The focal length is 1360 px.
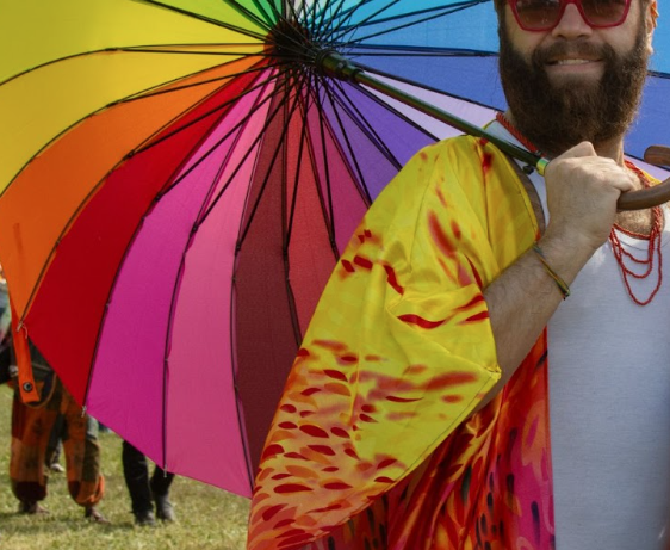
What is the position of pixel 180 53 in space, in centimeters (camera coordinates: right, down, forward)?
(-31, -45, 274)

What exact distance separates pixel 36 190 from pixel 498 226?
111cm

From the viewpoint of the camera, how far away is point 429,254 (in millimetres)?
2098

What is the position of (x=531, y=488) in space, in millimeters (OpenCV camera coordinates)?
(307, 333, 2145)

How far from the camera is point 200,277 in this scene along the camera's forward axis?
2.94m

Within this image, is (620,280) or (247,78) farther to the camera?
(247,78)

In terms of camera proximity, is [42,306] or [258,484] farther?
[42,306]

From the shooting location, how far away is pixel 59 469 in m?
10.5

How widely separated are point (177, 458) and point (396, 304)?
109 cm

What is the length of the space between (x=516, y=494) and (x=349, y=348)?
13.9 inches

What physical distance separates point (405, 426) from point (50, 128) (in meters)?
1.16

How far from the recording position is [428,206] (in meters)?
2.14

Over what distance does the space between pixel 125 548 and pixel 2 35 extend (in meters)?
5.33

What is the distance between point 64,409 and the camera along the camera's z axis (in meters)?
8.29

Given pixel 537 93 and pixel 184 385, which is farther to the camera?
pixel 184 385

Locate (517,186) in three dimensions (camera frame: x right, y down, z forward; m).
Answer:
(0.30, -0.15, 2.25)

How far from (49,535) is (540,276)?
6439 millimetres

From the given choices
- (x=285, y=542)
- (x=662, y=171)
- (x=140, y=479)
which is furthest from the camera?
(x=140, y=479)

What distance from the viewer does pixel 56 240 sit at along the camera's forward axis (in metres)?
2.88

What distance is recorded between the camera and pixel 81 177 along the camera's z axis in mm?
2840

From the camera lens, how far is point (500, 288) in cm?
209

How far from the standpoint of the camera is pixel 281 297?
9.60 feet

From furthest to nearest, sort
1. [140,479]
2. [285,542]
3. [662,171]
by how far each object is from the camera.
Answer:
[140,479] > [662,171] > [285,542]
